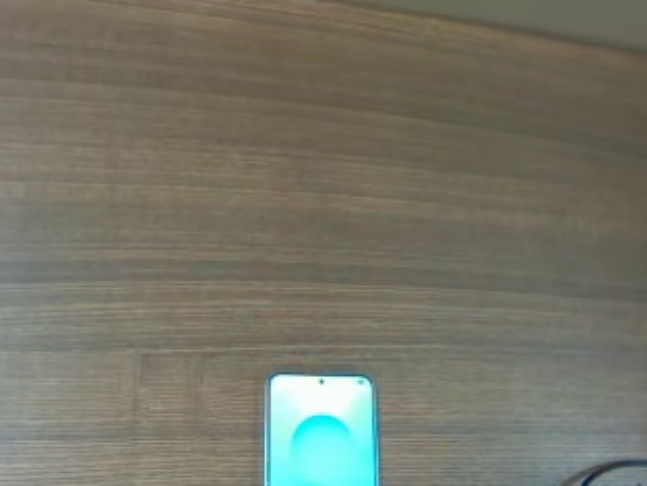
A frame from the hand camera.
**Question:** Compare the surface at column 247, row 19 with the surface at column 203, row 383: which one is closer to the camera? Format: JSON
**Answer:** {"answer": "surface at column 203, row 383"}

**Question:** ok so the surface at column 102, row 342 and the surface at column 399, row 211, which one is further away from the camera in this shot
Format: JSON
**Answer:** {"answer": "surface at column 399, row 211"}

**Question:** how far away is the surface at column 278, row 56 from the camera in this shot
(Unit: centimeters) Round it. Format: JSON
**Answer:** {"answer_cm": 51}

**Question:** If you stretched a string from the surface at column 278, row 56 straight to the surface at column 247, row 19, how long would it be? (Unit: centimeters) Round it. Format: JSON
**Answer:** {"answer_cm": 4}

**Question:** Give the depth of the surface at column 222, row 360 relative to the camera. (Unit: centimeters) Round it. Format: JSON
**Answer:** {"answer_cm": 42}

